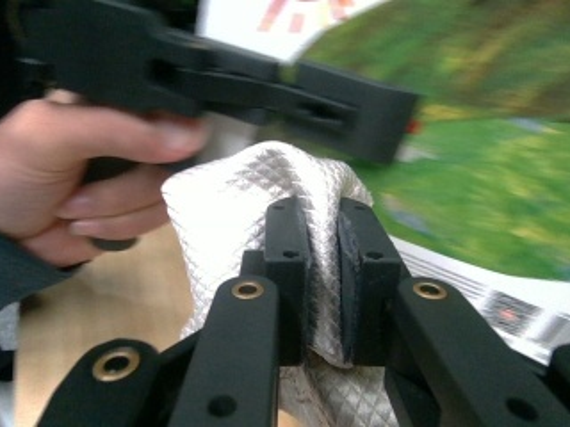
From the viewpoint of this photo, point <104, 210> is 15.7 cm away.
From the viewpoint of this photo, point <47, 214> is 15.5 cm away.
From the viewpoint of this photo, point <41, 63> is 12.5 cm away.
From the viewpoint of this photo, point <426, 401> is 6.5 cm away.
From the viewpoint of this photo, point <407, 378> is 7.0 cm away.
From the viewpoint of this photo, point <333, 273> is 8.8 cm away.
